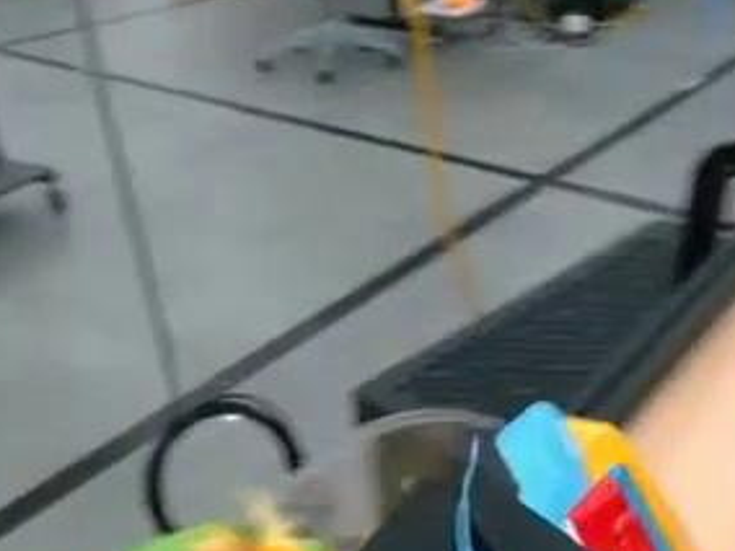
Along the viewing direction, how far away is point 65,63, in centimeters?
Around 422.5 centimeters
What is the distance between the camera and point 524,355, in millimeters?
Around 902 millimeters
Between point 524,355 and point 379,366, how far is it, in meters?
Around 1.015 meters
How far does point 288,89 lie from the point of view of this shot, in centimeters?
Around 373.5 centimeters
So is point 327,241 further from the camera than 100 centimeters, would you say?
Yes
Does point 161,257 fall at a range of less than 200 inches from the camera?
Yes
